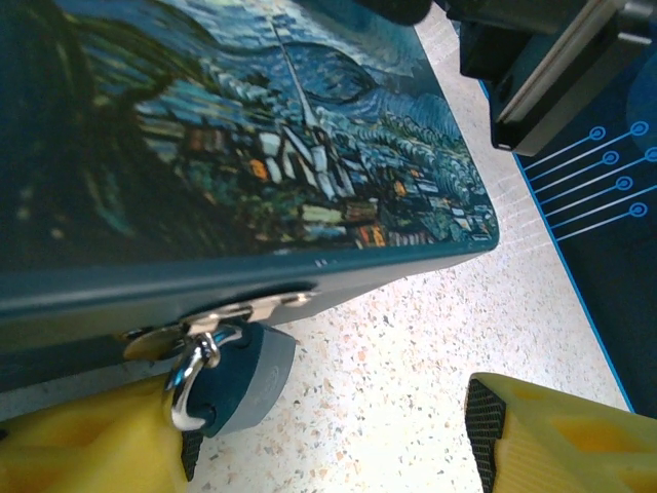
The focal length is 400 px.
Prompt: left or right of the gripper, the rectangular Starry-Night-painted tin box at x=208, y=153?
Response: left

